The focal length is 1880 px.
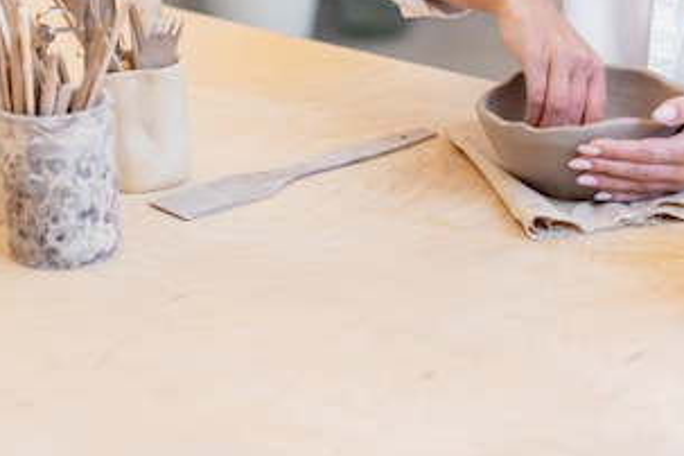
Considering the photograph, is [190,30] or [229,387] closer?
[229,387]

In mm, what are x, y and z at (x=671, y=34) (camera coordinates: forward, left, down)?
(1922, -341, -200)

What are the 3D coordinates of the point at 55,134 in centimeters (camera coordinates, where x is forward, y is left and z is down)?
(148, 22, -7)

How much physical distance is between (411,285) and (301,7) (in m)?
3.53

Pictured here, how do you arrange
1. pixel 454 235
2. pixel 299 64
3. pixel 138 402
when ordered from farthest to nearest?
pixel 299 64 → pixel 454 235 → pixel 138 402

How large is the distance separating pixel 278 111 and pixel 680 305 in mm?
594

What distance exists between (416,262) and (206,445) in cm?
33

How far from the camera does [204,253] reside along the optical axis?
153 centimetres

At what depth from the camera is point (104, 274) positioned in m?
1.50

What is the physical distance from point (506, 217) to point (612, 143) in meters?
0.11

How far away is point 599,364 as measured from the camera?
1301 millimetres

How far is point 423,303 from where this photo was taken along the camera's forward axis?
1415 millimetres

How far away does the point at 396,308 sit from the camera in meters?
1.41

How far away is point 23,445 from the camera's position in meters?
1.24

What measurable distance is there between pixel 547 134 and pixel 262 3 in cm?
337

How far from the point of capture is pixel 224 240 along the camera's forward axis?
1556 mm

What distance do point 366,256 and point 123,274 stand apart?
0.19 metres

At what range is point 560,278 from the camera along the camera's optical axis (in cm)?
144

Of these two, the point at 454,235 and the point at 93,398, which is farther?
the point at 454,235

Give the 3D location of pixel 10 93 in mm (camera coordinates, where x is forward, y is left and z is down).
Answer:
(1494, 260, -106)

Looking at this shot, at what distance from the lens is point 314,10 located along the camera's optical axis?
16.5 ft

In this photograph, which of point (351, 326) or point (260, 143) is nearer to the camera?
point (351, 326)

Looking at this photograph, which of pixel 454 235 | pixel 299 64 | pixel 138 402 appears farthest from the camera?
pixel 299 64
